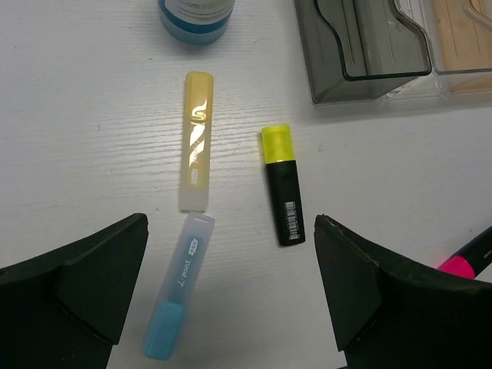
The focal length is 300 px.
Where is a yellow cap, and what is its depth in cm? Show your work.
Location: (277, 140)
Endpoints: (274, 126), (280, 161)
Apparent size = √((280 - 274)² + (161 - 126)²) = 36 px
Real size ≈ 3.1 cm
Distance = focal length × real size / apparent size = 300 × 3.1 / 36 = 25.8 cm
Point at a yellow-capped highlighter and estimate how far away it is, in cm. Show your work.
Location: (198, 100)
Endpoints: (193, 211), (201, 72)
Apparent size = √((201 - 193)² + (211 - 72)²) = 139 px
Real size ≈ 11.9 cm
Distance = focal length × real size / apparent size = 300 × 11.9 / 139 = 25.7 cm
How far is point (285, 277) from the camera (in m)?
0.269
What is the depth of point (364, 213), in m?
0.290
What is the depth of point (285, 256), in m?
0.270
